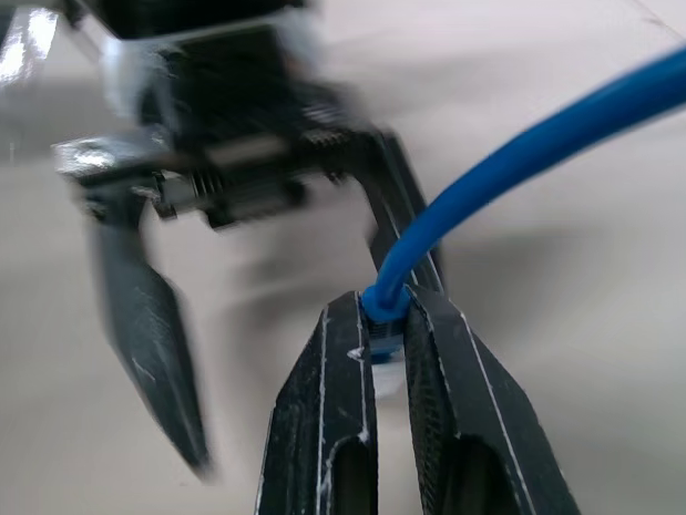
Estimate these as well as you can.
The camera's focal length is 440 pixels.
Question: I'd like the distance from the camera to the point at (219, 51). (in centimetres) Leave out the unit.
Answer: 10.9

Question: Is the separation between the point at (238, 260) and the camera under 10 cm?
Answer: No.

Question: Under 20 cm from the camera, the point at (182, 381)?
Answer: Yes.

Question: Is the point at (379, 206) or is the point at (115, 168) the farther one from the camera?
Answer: point at (379, 206)

